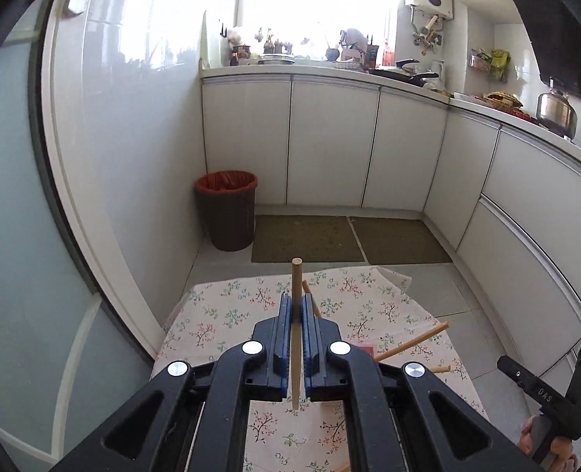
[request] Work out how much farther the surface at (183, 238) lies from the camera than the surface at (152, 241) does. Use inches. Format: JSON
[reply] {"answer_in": 9.4}
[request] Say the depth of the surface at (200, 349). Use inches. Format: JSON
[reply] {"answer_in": 15.6}
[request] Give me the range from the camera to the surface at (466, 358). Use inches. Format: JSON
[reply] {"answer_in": 23.2}
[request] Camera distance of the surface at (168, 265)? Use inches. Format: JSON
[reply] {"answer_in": 28.7}
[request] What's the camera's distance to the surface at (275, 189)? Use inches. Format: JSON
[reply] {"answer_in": 46.5}
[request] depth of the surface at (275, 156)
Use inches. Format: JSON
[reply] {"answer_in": 42.5}
